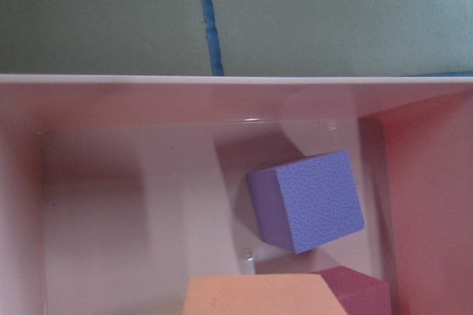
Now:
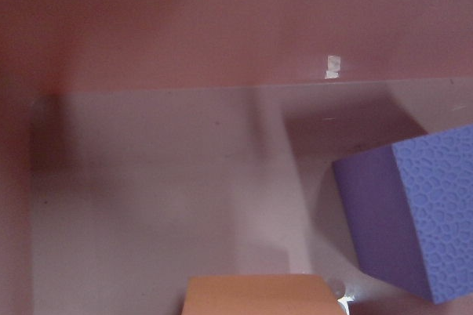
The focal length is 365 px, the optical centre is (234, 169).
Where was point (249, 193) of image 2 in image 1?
[192, 195]
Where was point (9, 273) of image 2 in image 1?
[36, 252]
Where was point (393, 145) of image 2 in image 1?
[276, 169]
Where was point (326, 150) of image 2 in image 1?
[242, 165]
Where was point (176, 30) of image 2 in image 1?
[155, 103]
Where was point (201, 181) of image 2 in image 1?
[161, 187]
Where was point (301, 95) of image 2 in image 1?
[226, 130]
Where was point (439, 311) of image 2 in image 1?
[308, 264]
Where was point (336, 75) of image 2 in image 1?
[248, 119]
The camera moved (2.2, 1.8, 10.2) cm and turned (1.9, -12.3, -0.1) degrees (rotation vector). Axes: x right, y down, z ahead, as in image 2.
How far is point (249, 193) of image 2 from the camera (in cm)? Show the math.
Match in image 1: (192, 195)
Lens distortion: small
Corrected for the turn = (192, 195) rotated by (-1.9, 12.3, 0.1) degrees = (271, 207)
Shift in x = 271 − 249 = 22 px
Pixels from centre = 271 − 234 = 37 px
Depth = (focal length × move right − pixels from centre × move ahead) ÷ shift = (365 × 2.2 − 37 × 10.2) ÷ 22 = (803 − 377.4) ÷ 22 = 425.6 ÷ 22 = 19.3 cm
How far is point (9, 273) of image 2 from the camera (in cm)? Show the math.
Match in image 1: (36, 252)
Lens distortion: small
Corrected for the turn = (36, 252) rotated by (-1.9, 12.3, 0.1) degrees = (127, 257)
Shift in x = 127 − 9 = 118 px
Pixels from centre = 127 − 234 = -107 px
Depth = (focal length × move right − pixels from centre × move ahead) ÷ shift = (365 × 2.2 − (-107) × 10.2) ÷ 118 = (803 − (-1091.4)) ÷ 118 = 1894.4 ÷ 118 = 16.1 cm
